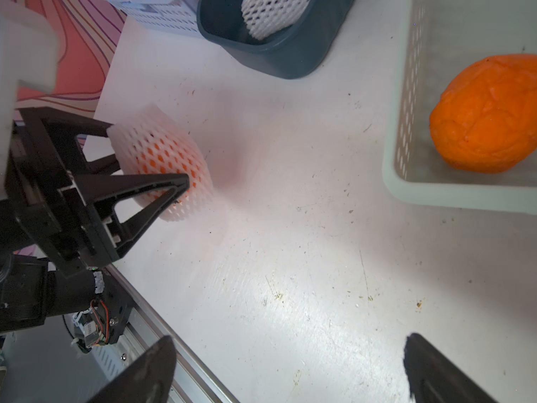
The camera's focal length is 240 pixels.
direction to move the pale green perforated basket at (405,110) to reach the dark teal tub at (287,59), left or right: left
In terms of distance from the viewer, the dark teal tub at (287,59) is, compared with the pale green perforated basket at (405,110), farther.
